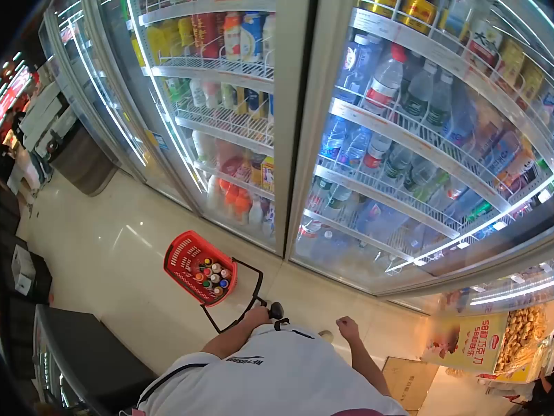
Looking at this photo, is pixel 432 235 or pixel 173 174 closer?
pixel 432 235

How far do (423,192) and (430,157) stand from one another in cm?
18.2

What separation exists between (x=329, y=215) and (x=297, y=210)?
46.4 centimetres

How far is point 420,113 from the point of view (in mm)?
429

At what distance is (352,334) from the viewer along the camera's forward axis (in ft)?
1.966

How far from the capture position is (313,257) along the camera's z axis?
4.329ft

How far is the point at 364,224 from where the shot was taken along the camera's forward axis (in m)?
0.965

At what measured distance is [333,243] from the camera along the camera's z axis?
3.835ft

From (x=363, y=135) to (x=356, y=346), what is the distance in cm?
67.9

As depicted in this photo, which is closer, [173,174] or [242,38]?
[242,38]

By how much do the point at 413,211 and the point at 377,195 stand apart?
0.505 ft

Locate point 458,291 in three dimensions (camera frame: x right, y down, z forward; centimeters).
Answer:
(130.8, 60.6, 103.2)

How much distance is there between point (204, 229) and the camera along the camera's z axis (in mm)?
1646

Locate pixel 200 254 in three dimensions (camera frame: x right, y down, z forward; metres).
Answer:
(-0.558, 0.330, 1.452)

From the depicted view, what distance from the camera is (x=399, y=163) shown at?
0.573m

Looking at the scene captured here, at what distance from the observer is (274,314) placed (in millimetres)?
676

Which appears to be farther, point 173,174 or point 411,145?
point 173,174

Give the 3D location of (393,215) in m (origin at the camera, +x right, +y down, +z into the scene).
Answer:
(0.531, 0.032, 0.868)

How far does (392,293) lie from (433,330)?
561mm

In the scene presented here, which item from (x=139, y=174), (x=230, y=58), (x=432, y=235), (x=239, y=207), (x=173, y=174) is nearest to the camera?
(x=230, y=58)

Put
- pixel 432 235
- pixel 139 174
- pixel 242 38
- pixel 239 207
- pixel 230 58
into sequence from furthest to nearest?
1. pixel 139 174
2. pixel 239 207
3. pixel 432 235
4. pixel 230 58
5. pixel 242 38

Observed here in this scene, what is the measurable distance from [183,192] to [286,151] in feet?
3.128

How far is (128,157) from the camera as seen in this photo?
146.7 cm
